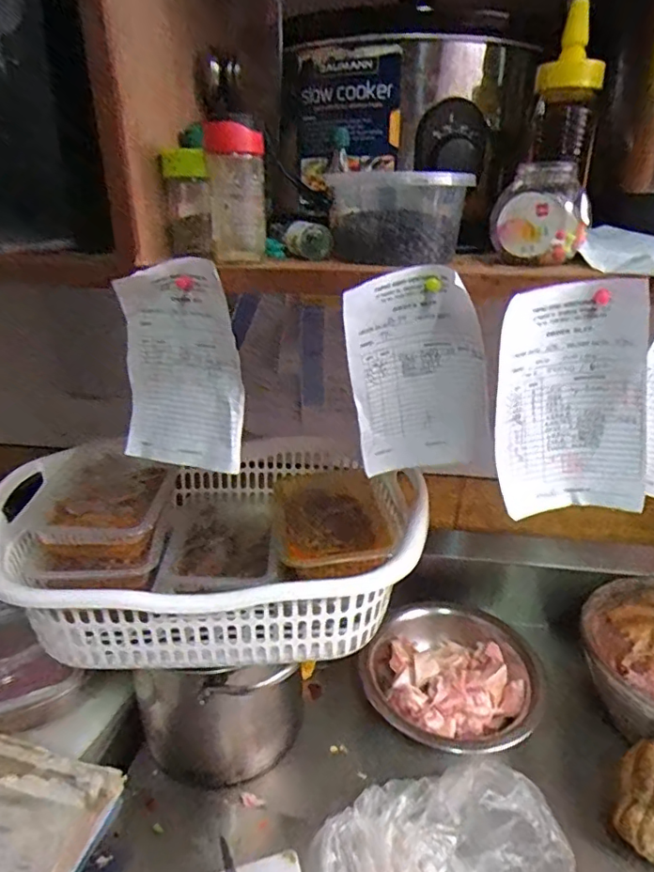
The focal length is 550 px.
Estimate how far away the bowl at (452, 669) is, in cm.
76.2
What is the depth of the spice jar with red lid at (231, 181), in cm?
41.5
